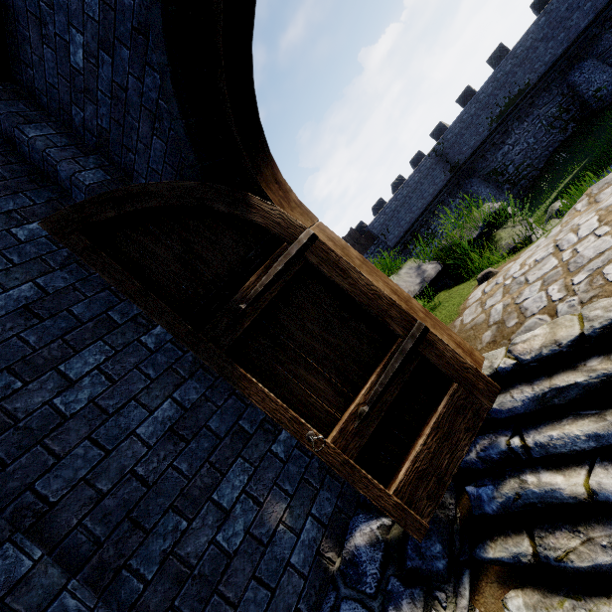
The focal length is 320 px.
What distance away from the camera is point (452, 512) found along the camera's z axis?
261cm

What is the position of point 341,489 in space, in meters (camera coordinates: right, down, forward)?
(0.32, 1.66, 2.85)

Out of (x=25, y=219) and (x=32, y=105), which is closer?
(x=25, y=219)

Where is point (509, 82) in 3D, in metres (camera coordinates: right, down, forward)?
(13.60, -14.90, 21.29)

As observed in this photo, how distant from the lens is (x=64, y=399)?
2288mm

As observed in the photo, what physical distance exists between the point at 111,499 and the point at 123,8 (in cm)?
364

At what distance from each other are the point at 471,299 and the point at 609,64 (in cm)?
2613

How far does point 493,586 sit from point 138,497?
256 centimetres

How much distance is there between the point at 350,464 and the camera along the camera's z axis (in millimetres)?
2231

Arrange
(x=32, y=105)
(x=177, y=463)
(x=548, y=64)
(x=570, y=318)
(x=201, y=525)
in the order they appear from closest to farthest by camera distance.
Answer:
(x=201, y=525) → (x=177, y=463) → (x=570, y=318) → (x=32, y=105) → (x=548, y=64)

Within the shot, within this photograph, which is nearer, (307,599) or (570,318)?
(307,599)

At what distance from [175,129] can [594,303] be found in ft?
12.0

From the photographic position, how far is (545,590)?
6.66 ft

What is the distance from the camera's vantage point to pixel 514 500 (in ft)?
7.62

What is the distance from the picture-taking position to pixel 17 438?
2051 millimetres

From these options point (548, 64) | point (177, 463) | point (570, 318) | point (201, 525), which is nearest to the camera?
point (201, 525)

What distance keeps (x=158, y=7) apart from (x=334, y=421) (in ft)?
10.2

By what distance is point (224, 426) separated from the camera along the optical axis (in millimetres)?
2696

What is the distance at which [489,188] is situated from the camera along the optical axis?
2443 centimetres

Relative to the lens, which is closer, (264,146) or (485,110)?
(264,146)

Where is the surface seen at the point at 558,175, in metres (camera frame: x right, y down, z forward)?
(15.27, -7.86, 19.12)

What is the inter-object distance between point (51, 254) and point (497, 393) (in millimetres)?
4036

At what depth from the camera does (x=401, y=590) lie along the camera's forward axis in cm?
218
